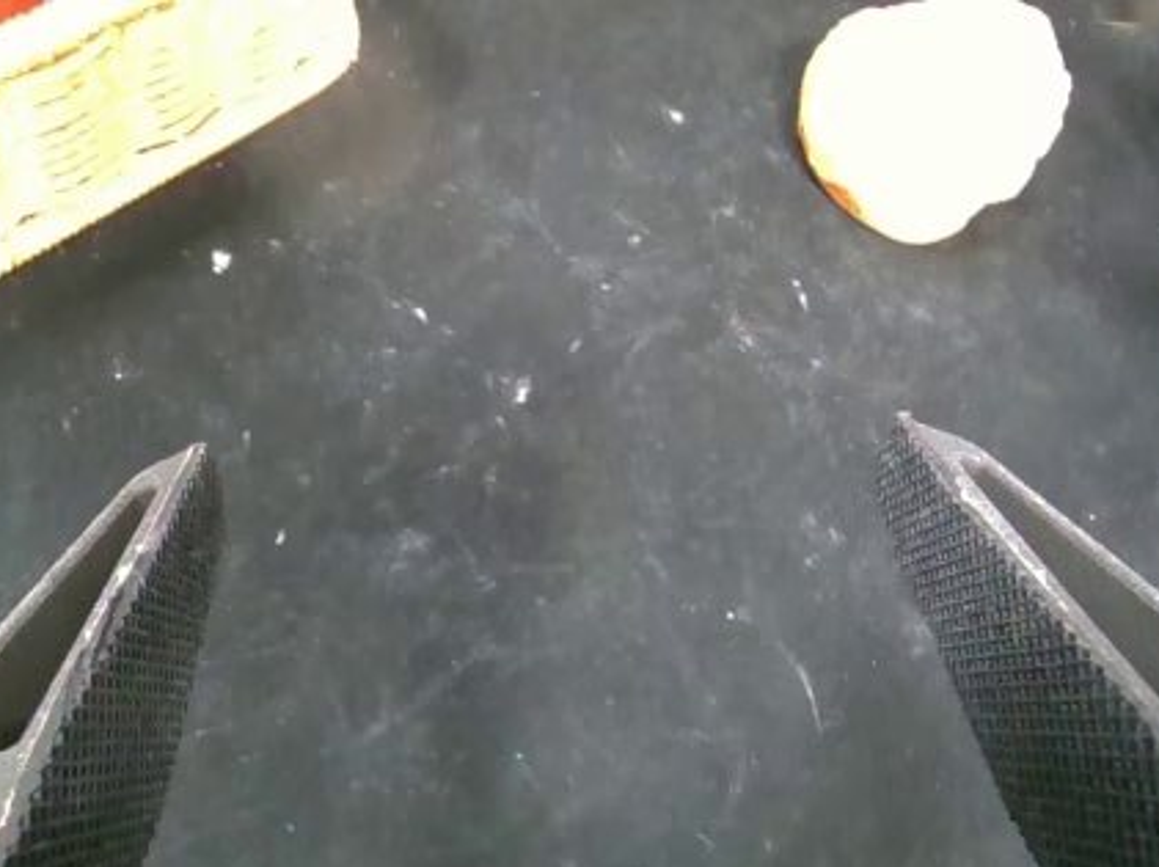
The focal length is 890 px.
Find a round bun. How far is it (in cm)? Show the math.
Location: (940, 81)
Edges: (799, 122), (1061, 122)
Span in the image = 1061 - 799 = 262 px
Real span: about 7.8 cm
Depth = focal length * real span / span in the image = 890 * 7.8 / 262 = 26.5 cm
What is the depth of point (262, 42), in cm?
23.9
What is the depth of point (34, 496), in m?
0.218
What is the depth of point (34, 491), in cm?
21.9
